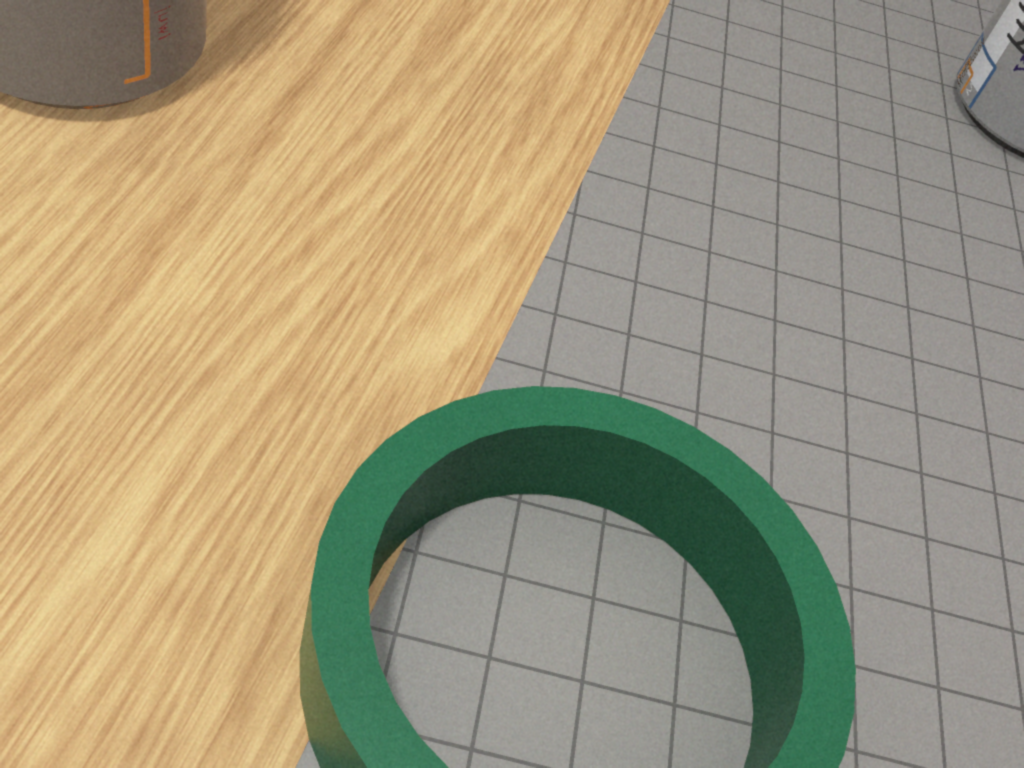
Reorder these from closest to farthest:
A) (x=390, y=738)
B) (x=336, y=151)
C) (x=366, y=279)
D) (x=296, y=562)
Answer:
(x=390, y=738) < (x=296, y=562) < (x=366, y=279) < (x=336, y=151)

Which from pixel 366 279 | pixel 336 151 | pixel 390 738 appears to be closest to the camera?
pixel 390 738

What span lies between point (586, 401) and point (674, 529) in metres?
0.033

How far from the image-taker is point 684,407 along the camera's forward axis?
0.266m

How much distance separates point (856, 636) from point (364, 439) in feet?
0.351

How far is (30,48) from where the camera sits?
0.857 feet

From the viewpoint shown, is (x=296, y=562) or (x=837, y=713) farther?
(x=296, y=562)

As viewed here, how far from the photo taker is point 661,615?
0.231 meters

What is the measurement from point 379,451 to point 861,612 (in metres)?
0.106

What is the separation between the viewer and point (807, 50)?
1.210 ft

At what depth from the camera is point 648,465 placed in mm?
229

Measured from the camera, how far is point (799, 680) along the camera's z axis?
20.2 cm

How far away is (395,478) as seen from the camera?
0.682 feet

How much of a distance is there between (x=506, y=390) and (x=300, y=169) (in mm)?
95

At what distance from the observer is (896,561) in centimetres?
25.2

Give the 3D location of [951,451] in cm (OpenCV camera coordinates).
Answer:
(10.2, 1.6, 27.5)

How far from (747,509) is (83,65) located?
17.6 cm

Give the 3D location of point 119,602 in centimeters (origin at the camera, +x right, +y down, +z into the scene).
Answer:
(-6.9, 3.8, 20.8)

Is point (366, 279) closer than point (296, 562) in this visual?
No

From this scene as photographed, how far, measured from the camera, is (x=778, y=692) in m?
0.211

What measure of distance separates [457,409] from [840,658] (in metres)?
0.081

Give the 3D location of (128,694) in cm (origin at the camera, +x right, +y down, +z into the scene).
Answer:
(-6.4, 5.2, 19.9)
